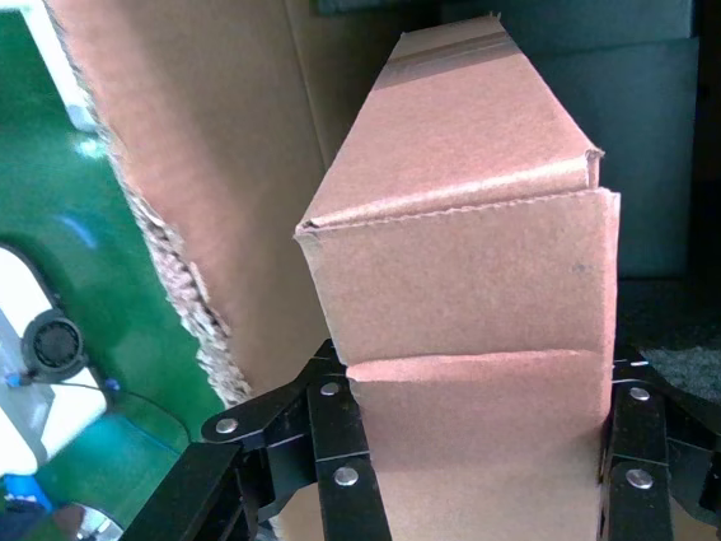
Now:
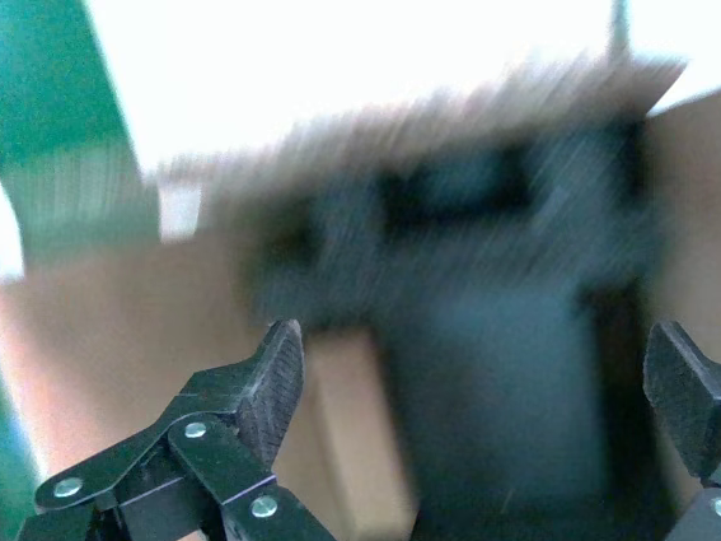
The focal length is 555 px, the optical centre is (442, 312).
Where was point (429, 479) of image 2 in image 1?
hidden
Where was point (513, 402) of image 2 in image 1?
hidden
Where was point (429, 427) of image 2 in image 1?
hidden
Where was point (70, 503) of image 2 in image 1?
on the gripper
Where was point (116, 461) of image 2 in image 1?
on the gripper
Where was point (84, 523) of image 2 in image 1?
on the gripper
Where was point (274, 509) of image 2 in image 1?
on the gripper
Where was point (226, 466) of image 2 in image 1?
on the gripper
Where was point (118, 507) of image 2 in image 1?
on the gripper
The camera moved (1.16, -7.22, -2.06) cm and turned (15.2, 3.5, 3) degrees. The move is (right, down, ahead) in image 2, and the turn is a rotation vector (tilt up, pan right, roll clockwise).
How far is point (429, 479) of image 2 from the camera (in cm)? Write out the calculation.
In image 1: hidden, so can't triangulate
Depth ~ 46.5 cm
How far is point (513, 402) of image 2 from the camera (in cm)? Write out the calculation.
In image 1: hidden, so can't triangulate
Depth ~ 43.4 cm
